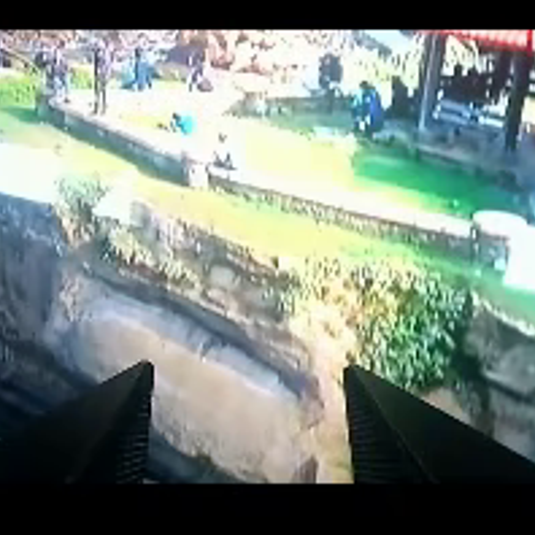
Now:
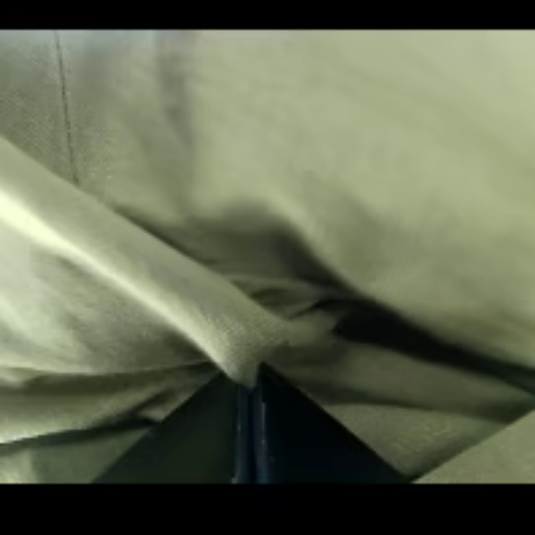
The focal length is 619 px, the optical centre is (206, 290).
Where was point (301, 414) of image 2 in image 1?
on the gripper
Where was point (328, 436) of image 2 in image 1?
on the gripper
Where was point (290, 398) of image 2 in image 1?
on the gripper
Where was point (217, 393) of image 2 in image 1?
on the gripper
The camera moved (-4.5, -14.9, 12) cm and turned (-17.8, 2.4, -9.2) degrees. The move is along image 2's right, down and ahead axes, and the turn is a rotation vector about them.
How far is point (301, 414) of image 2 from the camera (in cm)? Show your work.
In image 1: it moves with the camera, so can't triangulate
Depth by eye ~ 13.7 cm
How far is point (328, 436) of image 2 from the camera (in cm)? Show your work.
In image 1: it moves with the camera, so can't triangulate
Depth by eye ~ 12.7 cm
